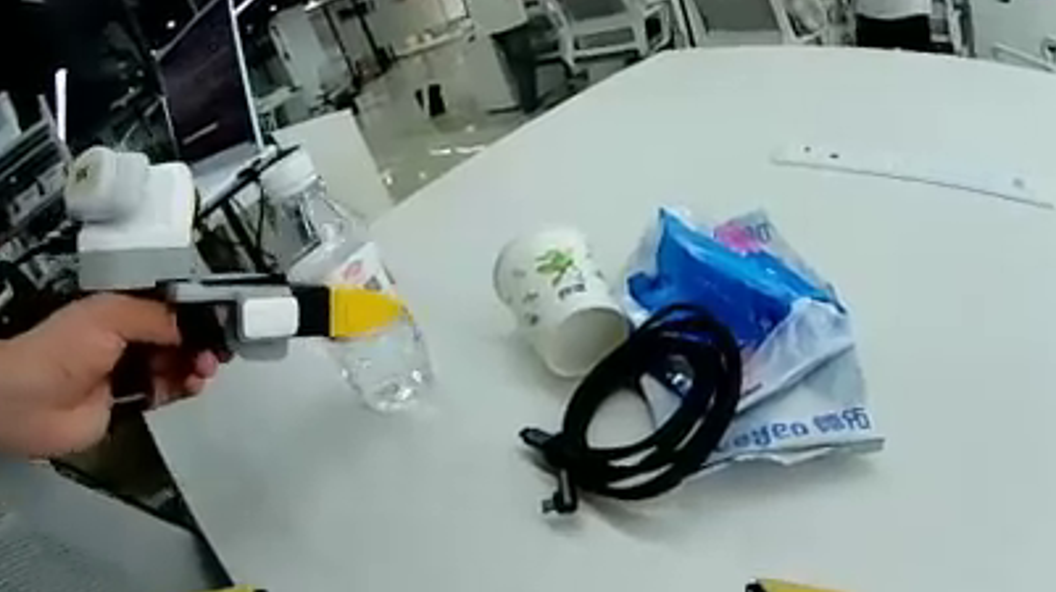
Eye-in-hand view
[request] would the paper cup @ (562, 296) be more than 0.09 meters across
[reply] No
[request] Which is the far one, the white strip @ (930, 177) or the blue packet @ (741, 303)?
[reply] white strip
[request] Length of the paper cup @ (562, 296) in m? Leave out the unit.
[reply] 0.092
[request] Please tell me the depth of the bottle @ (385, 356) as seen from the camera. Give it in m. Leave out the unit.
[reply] 0.318
